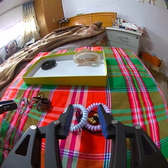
**How far away does the small gold trinket at column 91, row 119 sit from the point where this was shot? Answer in inches. Tell me briefly.**
4.9 in or so.

**How far from the camera would you say the point at column 133, row 63 is? Answer in inches. Tell me briefly.**
Somewhere near 9.5 in.

**For the log: distance between the small gold trinket at column 91, row 119 and the point at column 100, row 32? Answer in inches. Tell me briefly.**
About 33.4 in, straight-line.

**The point at column 74, row 79 — depth? Answer in inches. Tell me briefly.**
7.2 in.

**Please compare the point at column 100, row 32 and the point at column 134, row 73 and say which is nearer to the camera. Answer in a sentence.**
The point at column 134, row 73 is nearer.

**I need to know if the point at column 23, row 122 is closer than 10 in to the camera. Answer yes or no.**
yes

**Let me know the depth of the point at column 150, row 63. Answer in inches. Answer in a sentence.**
The camera is 28.8 in from the point at column 150, row 63.

**What's the camera depth reading for the point at column 85, row 43? Answer in inches. Tell me briefly.**
About 26.1 in from the camera.

